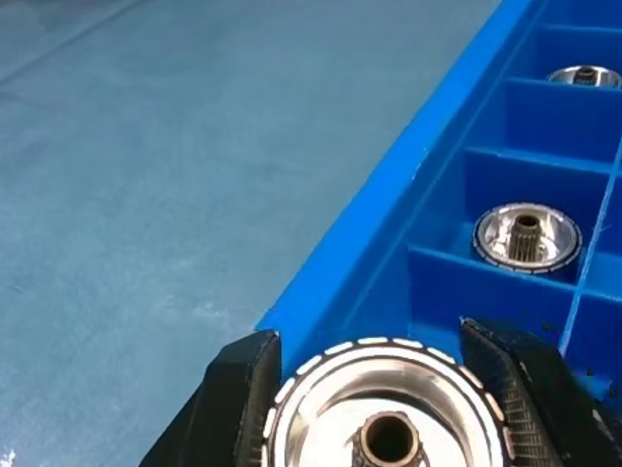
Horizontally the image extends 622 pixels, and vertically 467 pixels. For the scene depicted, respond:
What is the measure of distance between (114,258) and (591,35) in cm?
23.2

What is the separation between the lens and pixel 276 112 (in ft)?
1.072

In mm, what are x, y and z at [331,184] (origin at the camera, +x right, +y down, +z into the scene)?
(10, -23, 264)

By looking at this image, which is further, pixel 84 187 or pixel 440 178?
pixel 84 187

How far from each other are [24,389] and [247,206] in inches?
4.74

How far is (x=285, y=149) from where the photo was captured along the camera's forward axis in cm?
29.4

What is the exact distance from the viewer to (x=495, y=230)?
17.8 cm

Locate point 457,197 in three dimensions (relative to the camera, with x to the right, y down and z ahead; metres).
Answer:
(0.052, -0.013, 0.193)

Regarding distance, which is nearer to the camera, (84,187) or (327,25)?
(84,187)

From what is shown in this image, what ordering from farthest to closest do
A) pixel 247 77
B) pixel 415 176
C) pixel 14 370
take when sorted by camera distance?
pixel 247 77
pixel 14 370
pixel 415 176

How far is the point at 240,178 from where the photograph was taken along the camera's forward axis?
0.913 ft

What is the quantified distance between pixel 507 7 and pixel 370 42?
0.161 metres

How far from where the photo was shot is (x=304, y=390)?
8.6 centimetres

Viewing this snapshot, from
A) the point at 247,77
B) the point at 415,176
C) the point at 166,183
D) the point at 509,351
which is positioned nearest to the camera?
the point at 509,351

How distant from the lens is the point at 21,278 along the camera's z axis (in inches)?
9.56

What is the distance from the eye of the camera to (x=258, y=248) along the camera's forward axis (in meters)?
0.235

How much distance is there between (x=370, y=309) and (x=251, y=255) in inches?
3.79

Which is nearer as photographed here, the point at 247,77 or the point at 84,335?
the point at 84,335

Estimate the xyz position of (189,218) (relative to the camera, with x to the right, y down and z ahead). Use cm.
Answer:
(-5.7, -0.7, 25.9)

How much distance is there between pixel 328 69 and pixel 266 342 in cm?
29.2

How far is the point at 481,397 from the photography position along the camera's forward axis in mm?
82

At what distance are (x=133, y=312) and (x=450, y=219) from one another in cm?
12.8

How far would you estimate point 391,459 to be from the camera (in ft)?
0.261
